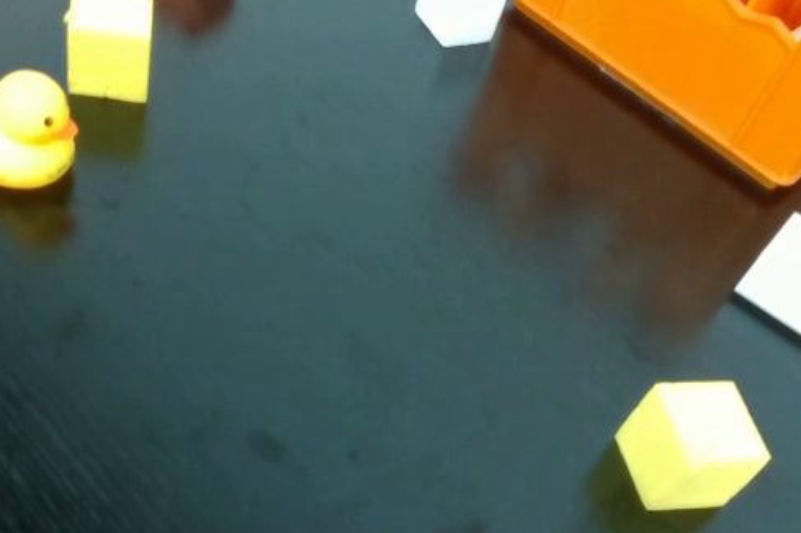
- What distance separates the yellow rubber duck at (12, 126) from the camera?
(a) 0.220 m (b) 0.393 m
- b
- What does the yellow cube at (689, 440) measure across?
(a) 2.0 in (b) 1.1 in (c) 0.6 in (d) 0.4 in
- a
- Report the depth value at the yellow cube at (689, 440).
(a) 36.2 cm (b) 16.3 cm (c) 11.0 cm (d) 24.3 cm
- a
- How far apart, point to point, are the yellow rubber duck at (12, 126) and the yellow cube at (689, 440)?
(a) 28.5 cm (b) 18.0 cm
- a
